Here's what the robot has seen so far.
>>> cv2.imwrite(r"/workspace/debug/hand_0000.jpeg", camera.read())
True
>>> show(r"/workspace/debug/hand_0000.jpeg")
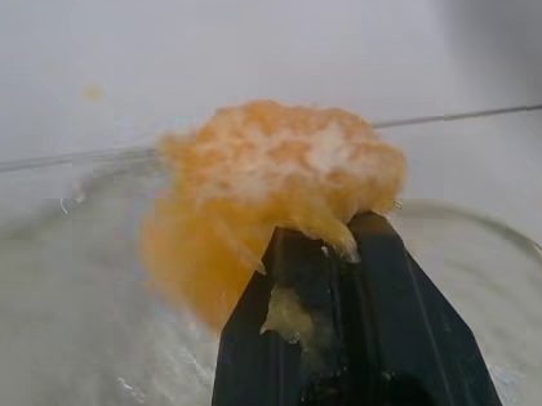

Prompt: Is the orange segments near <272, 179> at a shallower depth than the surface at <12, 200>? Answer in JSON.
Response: {"result": true}

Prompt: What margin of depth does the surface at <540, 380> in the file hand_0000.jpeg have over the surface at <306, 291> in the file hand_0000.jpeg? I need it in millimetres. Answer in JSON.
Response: {"result_mm": 90}

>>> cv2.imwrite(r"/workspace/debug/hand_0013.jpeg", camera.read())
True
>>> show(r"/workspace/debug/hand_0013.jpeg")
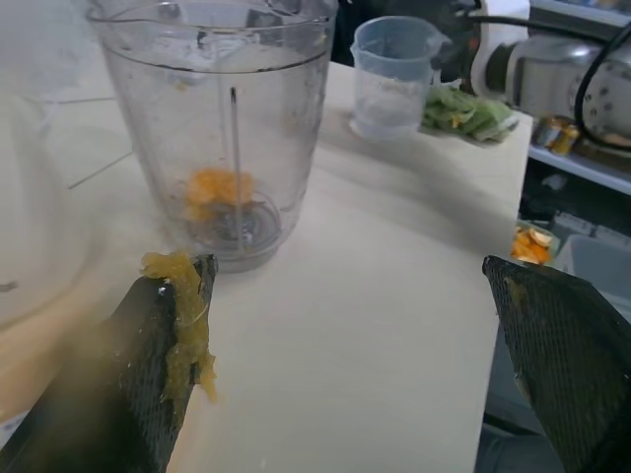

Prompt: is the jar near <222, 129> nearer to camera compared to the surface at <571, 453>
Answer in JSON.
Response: {"result": false}

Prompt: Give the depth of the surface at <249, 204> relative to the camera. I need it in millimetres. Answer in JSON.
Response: {"result_mm": 241}

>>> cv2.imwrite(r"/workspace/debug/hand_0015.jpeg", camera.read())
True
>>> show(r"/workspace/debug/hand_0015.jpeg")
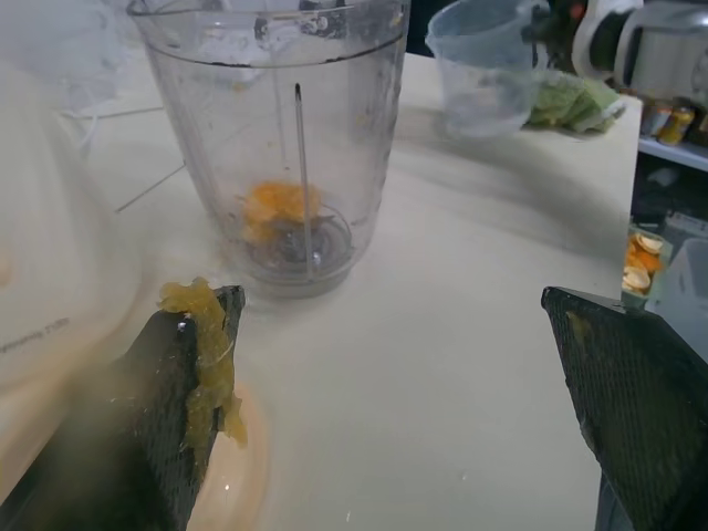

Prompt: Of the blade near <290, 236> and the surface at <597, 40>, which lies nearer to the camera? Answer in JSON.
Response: {"result": "blade near <290, 236>"}

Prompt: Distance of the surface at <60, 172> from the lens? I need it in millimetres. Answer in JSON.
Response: {"result_mm": 217}

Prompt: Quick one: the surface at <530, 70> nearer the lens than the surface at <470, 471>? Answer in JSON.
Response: {"result": false}

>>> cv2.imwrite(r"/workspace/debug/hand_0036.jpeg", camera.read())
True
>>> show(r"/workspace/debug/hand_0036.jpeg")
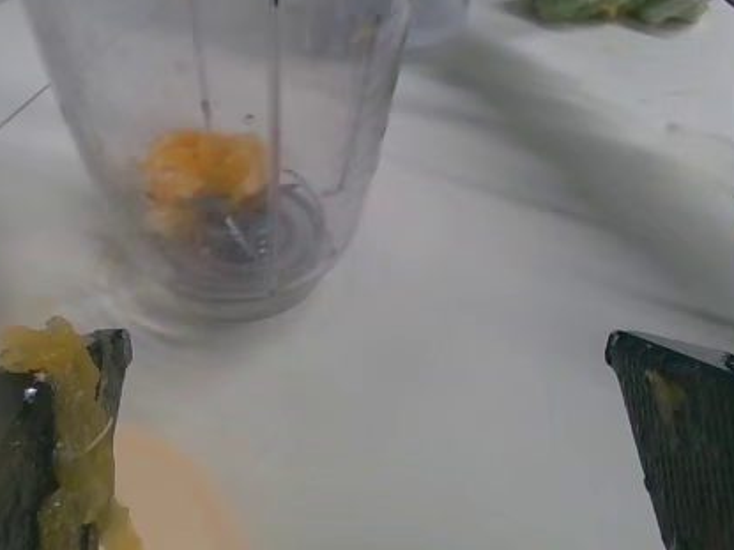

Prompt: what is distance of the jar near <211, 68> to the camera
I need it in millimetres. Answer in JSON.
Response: {"result_mm": 179}

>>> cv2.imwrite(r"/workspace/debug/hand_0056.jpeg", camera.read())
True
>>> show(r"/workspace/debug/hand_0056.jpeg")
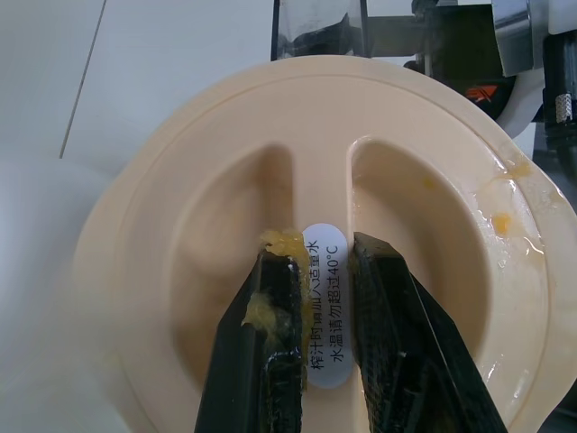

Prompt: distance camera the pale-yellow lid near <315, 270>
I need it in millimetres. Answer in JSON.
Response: {"result_mm": 94}

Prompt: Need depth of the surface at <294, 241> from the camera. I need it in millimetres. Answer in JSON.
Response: {"result_mm": 92}

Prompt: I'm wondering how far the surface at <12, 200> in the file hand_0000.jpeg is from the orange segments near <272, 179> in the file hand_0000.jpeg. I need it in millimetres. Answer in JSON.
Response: {"result_mm": 145}

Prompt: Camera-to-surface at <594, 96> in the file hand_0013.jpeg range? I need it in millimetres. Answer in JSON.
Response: {"result_mm": 266}

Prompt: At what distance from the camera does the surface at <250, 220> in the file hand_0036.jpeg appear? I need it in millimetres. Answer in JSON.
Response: {"result_mm": 233}

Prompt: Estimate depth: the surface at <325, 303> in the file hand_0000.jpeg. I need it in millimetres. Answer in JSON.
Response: {"result_mm": 68}

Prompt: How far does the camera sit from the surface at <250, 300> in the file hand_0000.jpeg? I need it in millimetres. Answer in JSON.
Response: {"result_mm": 70}

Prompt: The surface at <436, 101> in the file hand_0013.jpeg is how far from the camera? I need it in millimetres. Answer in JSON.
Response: {"result_mm": 466}

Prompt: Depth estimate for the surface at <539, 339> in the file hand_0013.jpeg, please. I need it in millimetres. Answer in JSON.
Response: {"result_mm": 77}

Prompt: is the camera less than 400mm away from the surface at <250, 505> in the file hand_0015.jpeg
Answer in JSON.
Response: {"result": true}

